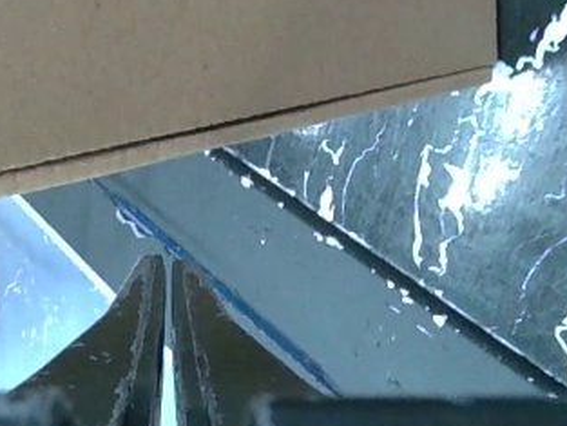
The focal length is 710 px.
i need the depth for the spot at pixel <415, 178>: Judging by eye, the spot at pixel <415, 178> is 25.3 centimeters from the camera.
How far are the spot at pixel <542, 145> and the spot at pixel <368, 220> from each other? Going straight from the spot at pixel <542, 145> to the spot at pixel <368, 220> covers 7.2 centimeters.
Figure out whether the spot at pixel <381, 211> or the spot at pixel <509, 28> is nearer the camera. The nearer to the camera, of the spot at pixel <509, 28> and the spot at pixel <381, 211>, is the spot at pixel <509, 28>.
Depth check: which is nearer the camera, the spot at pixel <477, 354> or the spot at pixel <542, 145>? In this photo, of the spot at pixel <477, 354> and the spot at pixel <542, 145>, the one closer to the camera is the spot at pixel <542, 145>.
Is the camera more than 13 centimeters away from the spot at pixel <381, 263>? yep
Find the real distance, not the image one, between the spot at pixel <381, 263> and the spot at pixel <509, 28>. The direct distance between the spot at pixel <381, 263> and the spot at pixel <509, 28> works out to 9.7 centimeters.
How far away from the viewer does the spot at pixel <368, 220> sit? The spot at pixel <368, 220> lies at roughly 27.3 centimeters from the camera.
